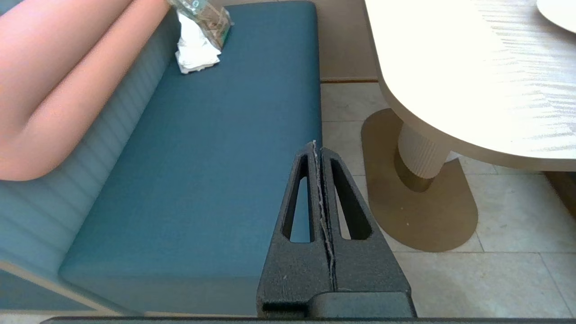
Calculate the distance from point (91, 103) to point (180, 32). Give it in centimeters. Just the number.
52.3
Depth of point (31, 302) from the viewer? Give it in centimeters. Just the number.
72.9
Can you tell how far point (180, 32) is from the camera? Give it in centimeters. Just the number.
101.9
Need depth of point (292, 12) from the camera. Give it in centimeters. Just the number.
116.8
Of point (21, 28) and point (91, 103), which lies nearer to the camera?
point (21, 28)
